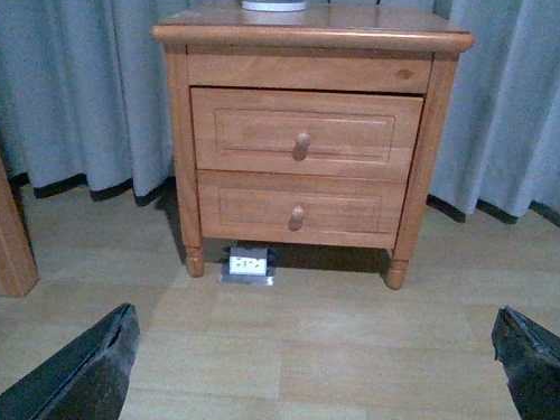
Question: I want to know how far the drawer at (253,132) is from the white socket box at (249,264). Use inches. A rough figure will do.
Answer: 12 inches.

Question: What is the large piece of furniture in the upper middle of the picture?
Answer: A wooden chest of drawers

Question: How far from the camera would you say the drawer at (253,132) is (inches)? A rough figure will do.
Answer: 29 inches.

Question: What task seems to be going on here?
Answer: No clear task is visible; the gripper is just open and facing the room without holding anything.

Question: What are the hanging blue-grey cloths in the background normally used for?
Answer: They are curtains, normally used to cover windows and block light or give privacy.

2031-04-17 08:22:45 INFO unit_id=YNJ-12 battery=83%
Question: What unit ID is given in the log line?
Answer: YNJ-12

Question: Could you estimate how much farther the point at (557,92) is from the camera than the point at (240,358) (inches)? A rough figure will do.
Answer: 7 inches.

Question: please estimate depth for the white socket box at (249,264)
Use inches. A rough figure will do.
Answer: 37 inches.

